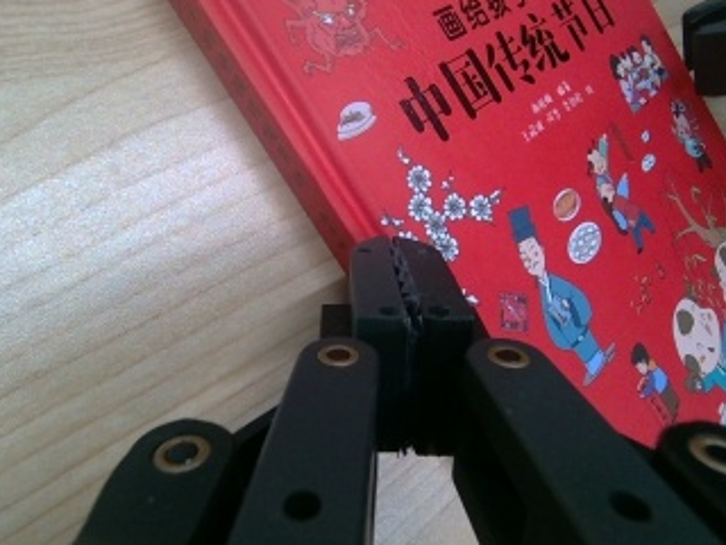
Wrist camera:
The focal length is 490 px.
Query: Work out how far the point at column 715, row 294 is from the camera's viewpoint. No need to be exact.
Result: The depth of the point at column 715, row 294 is 7 inches.
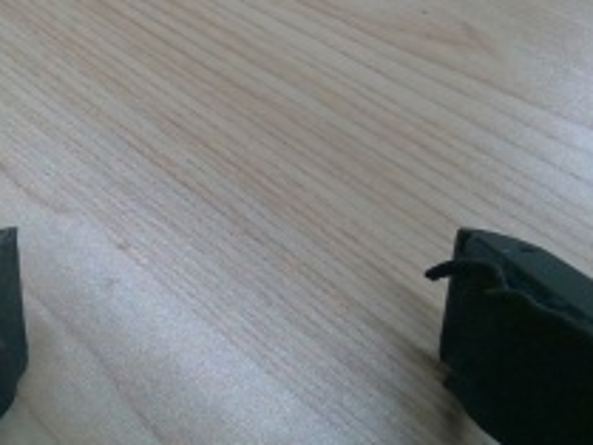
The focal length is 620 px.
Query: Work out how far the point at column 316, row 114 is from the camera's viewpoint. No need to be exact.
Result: The depth of the point at column 316, row 114 is 5 inches.
